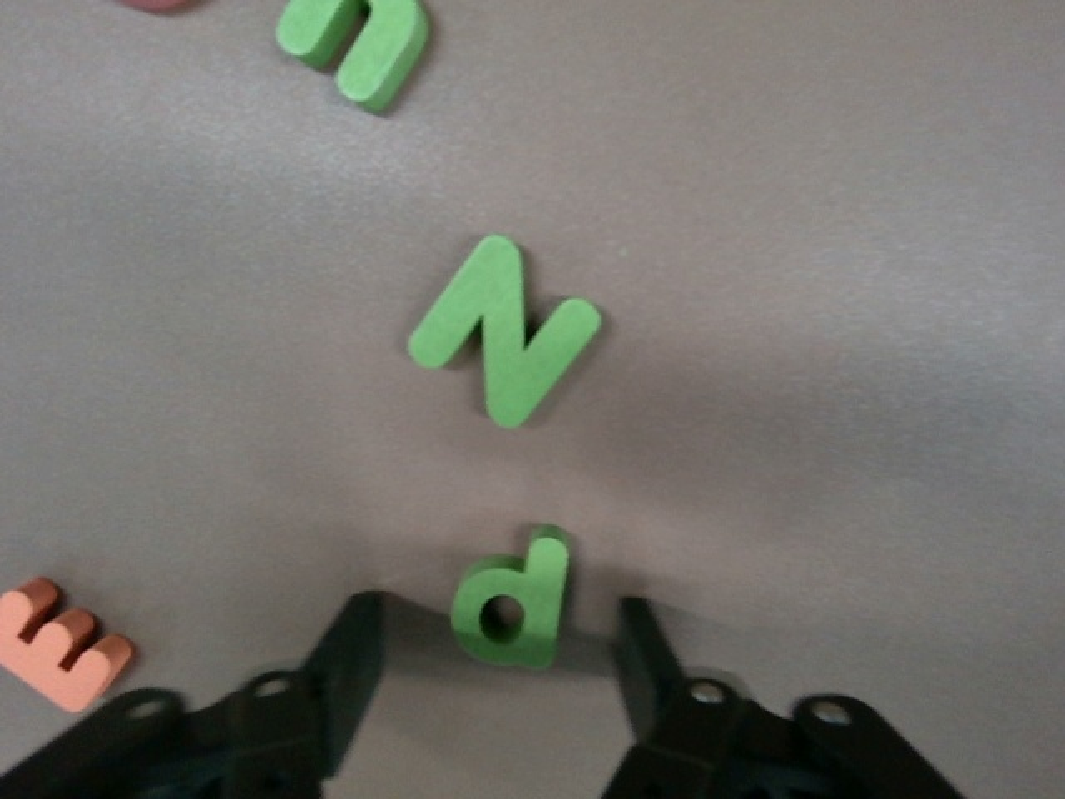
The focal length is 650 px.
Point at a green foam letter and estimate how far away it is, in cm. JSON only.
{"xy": [534, 581], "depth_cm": 14.2}
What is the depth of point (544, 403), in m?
0.143
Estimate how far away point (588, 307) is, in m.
0.129
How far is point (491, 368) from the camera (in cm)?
13.3
